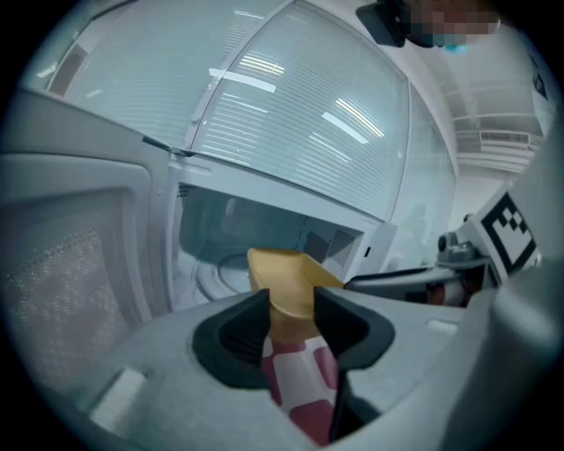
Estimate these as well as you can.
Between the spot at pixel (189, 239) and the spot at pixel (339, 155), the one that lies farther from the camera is the spot at pixel (339, 155).
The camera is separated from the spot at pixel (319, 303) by 100 mm.
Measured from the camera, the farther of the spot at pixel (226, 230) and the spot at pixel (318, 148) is the spot at pixel (318, 148).
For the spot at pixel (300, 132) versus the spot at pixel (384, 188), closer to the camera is the spot at pixel (300, 132).
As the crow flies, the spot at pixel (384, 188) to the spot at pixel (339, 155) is 394 mm.
